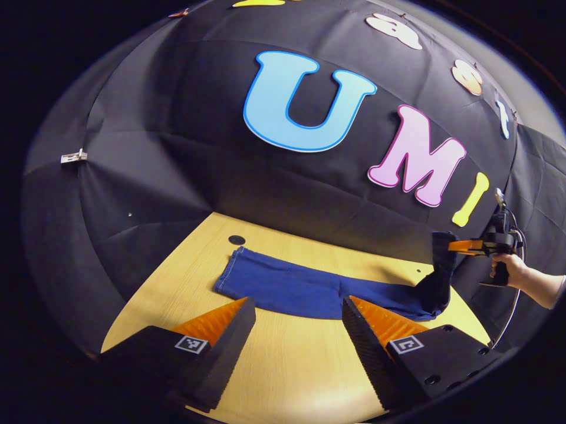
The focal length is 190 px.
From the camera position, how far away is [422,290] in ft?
1.503

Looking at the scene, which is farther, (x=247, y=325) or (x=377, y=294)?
(x=377, y=294)

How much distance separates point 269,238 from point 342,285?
281mm

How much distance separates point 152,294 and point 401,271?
0.840 m

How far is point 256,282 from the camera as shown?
1.358ft

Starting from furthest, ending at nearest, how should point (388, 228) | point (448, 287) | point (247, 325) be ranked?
point (388, 228), point (448, 287), point (247, 325)

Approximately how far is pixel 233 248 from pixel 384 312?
1.515 feet

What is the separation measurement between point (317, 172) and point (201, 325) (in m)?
0.499

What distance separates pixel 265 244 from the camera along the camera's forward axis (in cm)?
57.1

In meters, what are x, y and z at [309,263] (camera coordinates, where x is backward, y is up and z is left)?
(-0.547, -0.178, -0.078)

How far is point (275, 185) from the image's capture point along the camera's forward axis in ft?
1.806

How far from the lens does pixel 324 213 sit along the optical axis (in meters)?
0.597

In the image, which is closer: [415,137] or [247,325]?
[247,325]

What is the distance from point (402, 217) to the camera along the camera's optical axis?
1.917 ft

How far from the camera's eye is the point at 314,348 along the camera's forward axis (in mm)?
275

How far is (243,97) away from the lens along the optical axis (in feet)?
1.292

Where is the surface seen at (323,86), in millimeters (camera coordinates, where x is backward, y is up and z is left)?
(-374, 366, -95)

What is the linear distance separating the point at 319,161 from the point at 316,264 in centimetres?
34.9

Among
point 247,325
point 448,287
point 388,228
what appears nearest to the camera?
point 247,325

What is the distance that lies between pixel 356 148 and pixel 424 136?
0.248 meters

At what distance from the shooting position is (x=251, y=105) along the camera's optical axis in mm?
401

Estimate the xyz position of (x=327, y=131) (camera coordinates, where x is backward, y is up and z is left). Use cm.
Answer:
(-44.4, 24.1, -11.2)
